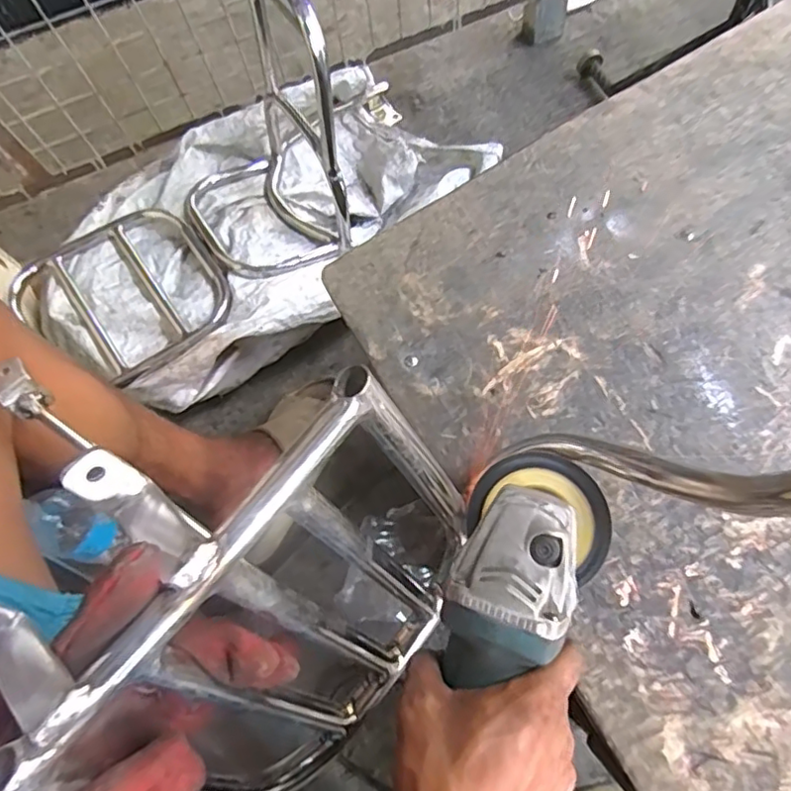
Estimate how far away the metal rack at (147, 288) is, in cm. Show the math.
Endpoints: (22, 320), (193, 229)
Actual size ≈ 27.3 cm
Apparent size = sqrt((193 - 22)^2 + (320 - 229)^2) = 194 px
Focal length ≈ 600 px
Depth = focal length * actual size / apparent size = 600 * 27.3 / 194 = 84.4 cm
